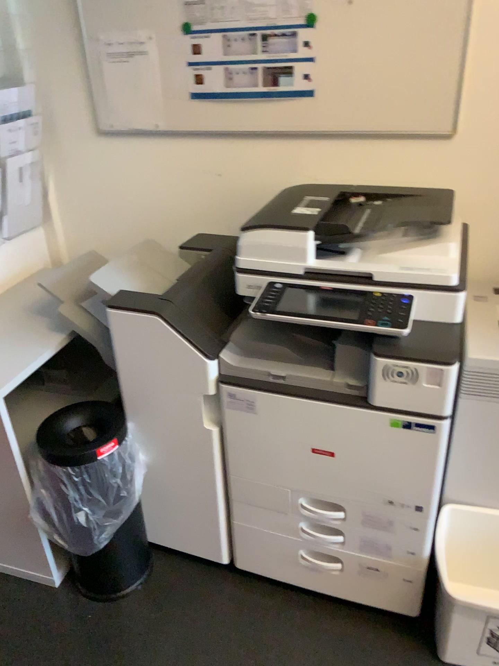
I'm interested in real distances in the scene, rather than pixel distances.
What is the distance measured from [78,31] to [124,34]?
19cm

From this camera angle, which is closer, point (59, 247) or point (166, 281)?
point (166, 281)

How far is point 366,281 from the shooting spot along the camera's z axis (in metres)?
1.38

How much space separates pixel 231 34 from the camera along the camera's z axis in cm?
167

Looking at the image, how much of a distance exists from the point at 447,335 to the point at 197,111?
111cm

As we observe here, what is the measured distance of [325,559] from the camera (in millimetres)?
1627

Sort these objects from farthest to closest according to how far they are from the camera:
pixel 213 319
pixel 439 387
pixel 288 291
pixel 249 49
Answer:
pixel 249 49 → pixel 213 319 → pixel 288 291 → pixel 439 387

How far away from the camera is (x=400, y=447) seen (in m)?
1.35

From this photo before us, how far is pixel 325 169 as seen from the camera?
1795 mm

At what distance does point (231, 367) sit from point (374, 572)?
0.73m

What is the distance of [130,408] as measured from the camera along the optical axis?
5.43 ft

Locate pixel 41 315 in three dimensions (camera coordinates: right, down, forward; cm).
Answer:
(-71, -4, 189)

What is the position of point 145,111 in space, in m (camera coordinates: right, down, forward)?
(-0.35, -0.73, 1.88)

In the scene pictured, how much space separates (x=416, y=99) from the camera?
1606 mm

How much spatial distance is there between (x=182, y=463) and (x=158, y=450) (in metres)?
0.08

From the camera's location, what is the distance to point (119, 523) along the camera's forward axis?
1.64m

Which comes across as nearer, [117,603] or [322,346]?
[322,346]

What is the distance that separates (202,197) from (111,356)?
0.68 meters

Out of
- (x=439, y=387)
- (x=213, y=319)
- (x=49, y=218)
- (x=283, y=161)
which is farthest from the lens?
(x=49, y=218)

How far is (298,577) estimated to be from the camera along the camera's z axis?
1.70 m

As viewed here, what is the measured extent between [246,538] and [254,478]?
0.26 meters

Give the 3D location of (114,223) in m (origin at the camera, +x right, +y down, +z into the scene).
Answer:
(-0.52, -0.40, 2.15)

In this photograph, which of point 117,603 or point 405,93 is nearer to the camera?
point 405,93
